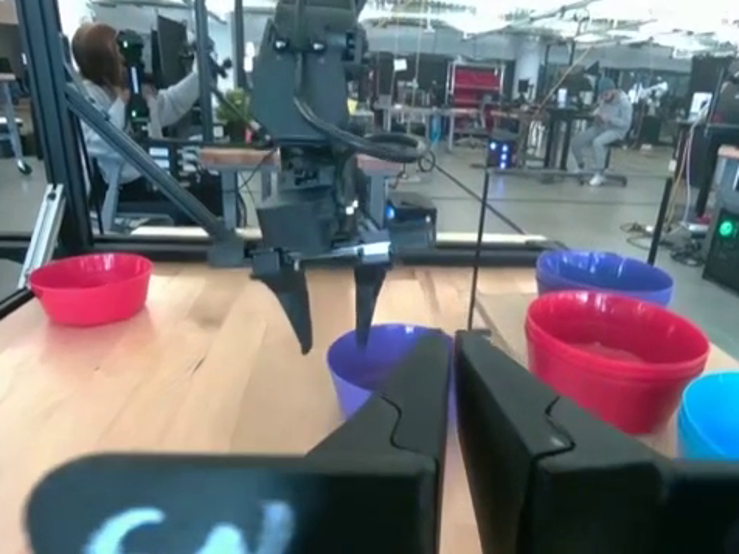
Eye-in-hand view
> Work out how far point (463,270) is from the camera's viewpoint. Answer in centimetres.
I'd estimate 81.8 cm.
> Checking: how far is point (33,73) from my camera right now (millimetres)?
746 mm.
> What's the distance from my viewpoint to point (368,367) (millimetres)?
Roughly 461 mm.
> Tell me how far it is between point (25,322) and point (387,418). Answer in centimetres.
That's roughly 73.2 cm.
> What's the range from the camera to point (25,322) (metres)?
I'd estimate 0.658 m.
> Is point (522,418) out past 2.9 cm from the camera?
Yep.
